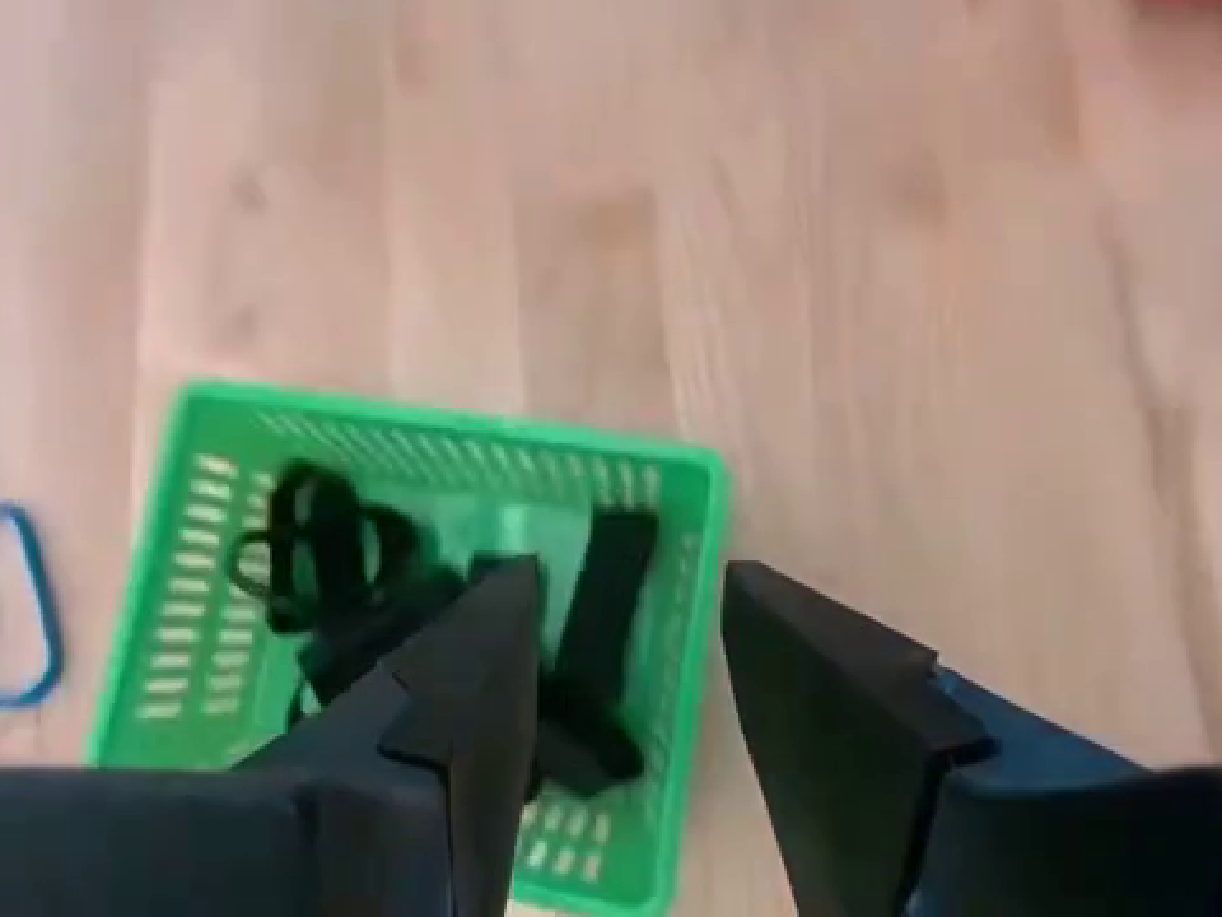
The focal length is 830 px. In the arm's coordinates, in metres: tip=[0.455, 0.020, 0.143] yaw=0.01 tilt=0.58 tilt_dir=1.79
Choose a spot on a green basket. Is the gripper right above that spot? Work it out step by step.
Green basket: at (189, 604)
Spot straight below the gripper: (661, 632)
Error right in the picture ≈ -0.131 m
Error up in the picture ≈ 0.007 m
Picture right, in the arm's axes = (cos(yaw), sin(yaw)) = (cos(0.01), sin(0.01)) = (1.000, 0.010)
Picture up, in the arm's axes = (-sin(yaw), cos(yaw)) = (-0.010, 1.000)
Move = error right · picture right + error up · picture up = -0.131 · (1.000, 0.010) + 0.007 · (-0.010, 1.000) = (-0.131, 0.006) m
New position = tip + move = (0.455, 0.020) + (-0.131, 0.006) = (0.324, 0.026) m
Distance to move = √((-0.131)² + 0.006²) = 0.131 m
Lined up (within 0.02 m)? 0.131 ≥ 0.02, so no
